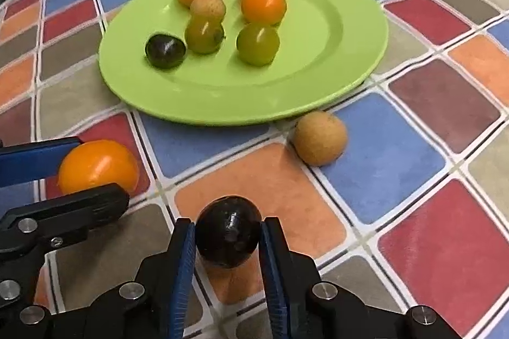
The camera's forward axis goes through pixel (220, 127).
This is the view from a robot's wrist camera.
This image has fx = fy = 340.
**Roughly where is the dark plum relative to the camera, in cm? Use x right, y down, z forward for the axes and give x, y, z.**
(0.0, 3.4, 11.4)

